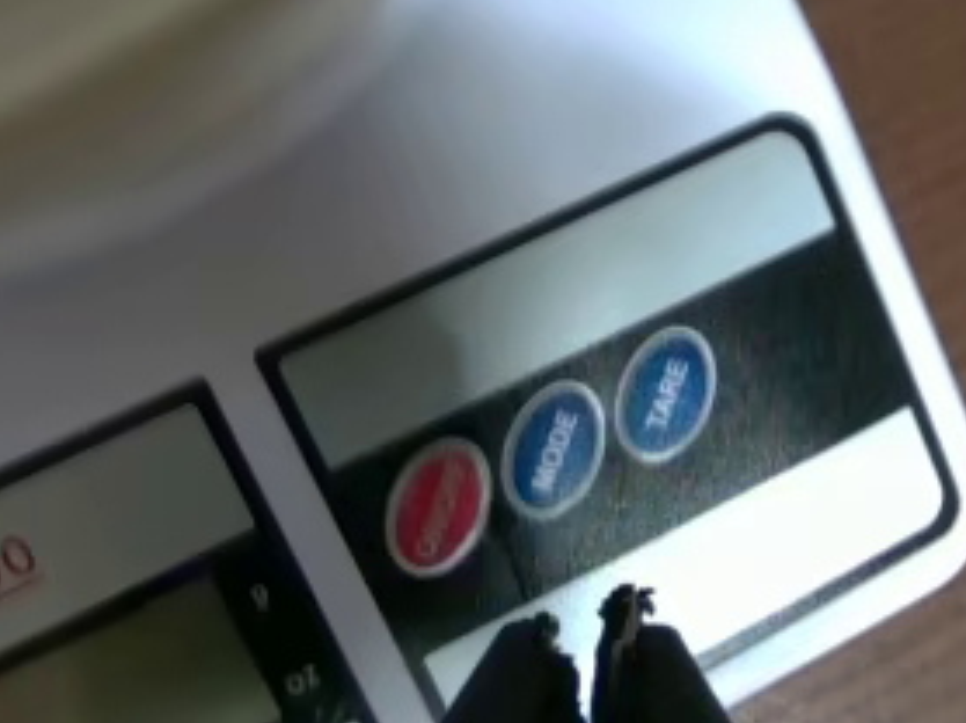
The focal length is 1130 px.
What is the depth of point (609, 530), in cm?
12.8
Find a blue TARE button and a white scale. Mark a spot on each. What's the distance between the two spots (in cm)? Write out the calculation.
Blue TARE button: pixel (668, 384), depth ~ 12.8 cm
White scale: pixel (5, 575), depth ~ 11.4 cm
Offset across the image ~ 7.0 cm
Depth offset = 12.8 - 11.4 = 1.4 cm
Total distance = sqrt(offset across the image**2 + depth offset**2) = sqrt(7.0**2 + 1.4**2) = 7.1 cm
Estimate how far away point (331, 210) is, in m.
0.120
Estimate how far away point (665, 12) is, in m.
0.128
